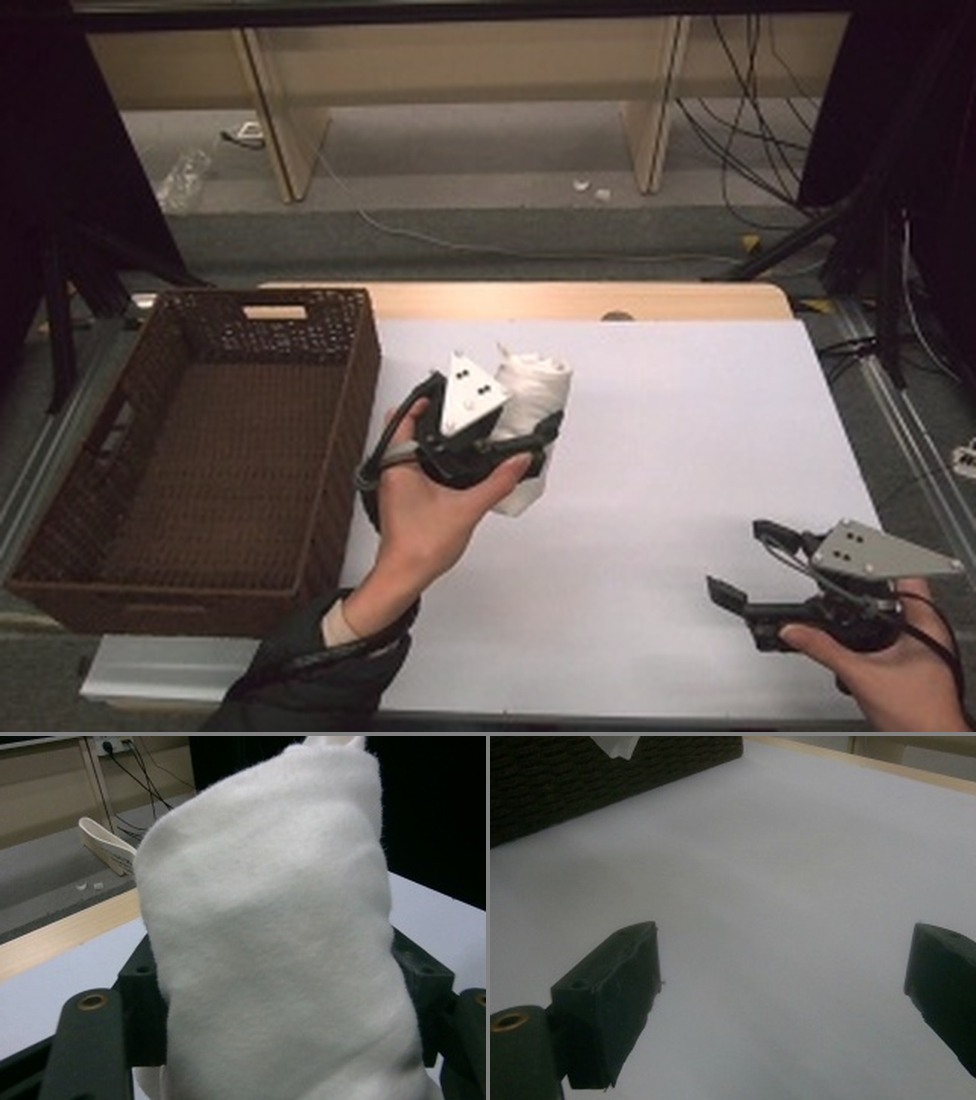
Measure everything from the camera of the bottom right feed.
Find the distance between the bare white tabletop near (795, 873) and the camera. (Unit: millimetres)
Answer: 282 millimetres
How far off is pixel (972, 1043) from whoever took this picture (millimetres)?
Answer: 68 millimetres
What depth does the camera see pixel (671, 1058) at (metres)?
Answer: 0.176 metres
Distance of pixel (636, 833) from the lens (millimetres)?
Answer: 360 millimetres
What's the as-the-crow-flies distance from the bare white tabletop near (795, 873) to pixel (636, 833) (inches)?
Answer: 7.2 inches
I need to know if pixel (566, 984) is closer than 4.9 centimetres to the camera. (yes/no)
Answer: No
